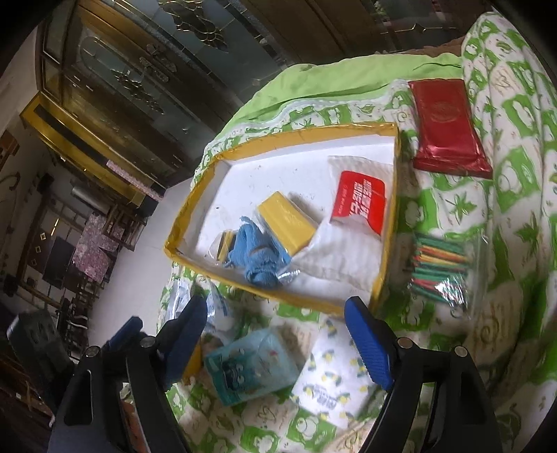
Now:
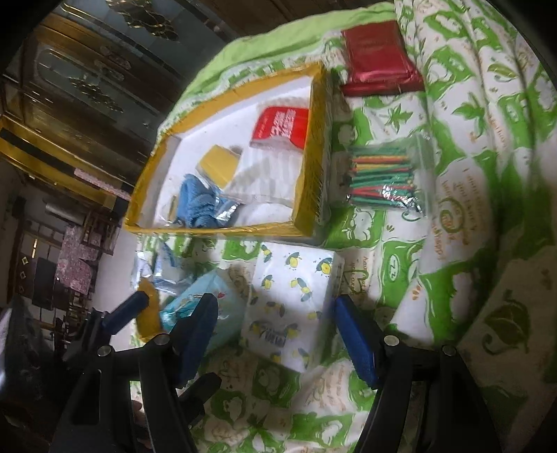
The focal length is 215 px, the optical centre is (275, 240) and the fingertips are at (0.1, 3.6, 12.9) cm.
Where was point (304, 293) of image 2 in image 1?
[361, 371]
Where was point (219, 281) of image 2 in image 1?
[272, 340]
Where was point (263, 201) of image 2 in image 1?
[333, 277]
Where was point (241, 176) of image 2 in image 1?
[316, 250]
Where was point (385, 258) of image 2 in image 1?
[430, 345]
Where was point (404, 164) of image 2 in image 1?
[462, 265]
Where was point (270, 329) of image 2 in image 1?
[323, 394]
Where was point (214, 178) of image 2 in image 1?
[277, 233]
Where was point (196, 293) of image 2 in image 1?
[248, 348]
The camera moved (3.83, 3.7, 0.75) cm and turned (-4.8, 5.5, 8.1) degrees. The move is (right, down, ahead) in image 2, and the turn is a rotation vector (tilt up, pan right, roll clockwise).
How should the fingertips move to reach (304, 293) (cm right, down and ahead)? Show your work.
In image 1: (361, 371)
Lens distortion: too large to triangulate
Depth ≈ 11.5 cm
Right of the camera = (x - centre x) * depth / focal length = (304 - 275) * 11.5 / 215 = 1.6 cm
Down from the camera = (y - centre y) * depth / focal length = (293 - 240) * 11.5 / 215 = 2.8 cm
Offset = (right, down, depth) - fingertips = (1.6, 2.8, 11.5) - (0.1, 3.6, 12.9) = (1.5, -0.8, -1.4) cm
Between the fingers? maybe
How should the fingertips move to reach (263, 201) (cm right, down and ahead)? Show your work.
In image 1: (333, 277)
Lens distortion: small
Without the rotation = (333, 277) rotated by (4.8, -5.5, -8.1) degrees = (314, 251)
Parallax in x = 314 - 263 = 51 px
Pixels from centre = 314 - 275 = 39 px
Depth = (focal length * move right - pixels from centre * move ahead) / parallax = (215 * 3.83 - 39 * 0.75) / 51 = (823.45 - 29.25) / 51 = 794.2 / 51 = 15.6 cm
Right of the camera = (x - centre x) * depth / focal length = (263 - 275) * 15.6 / 215 = -0.9 cm
Down from the camera = (y - centre y) * depth / focal length = (201 - 240) * 15.6 / 215 = -2.8 cm
Offset = (right, down, depth) - fingertips = (-0.9, -2.8, 15.6) - (0.1, 3.6, 12.9) = (-1.0, -6.4, 2.7) cm
Between the fingers? no
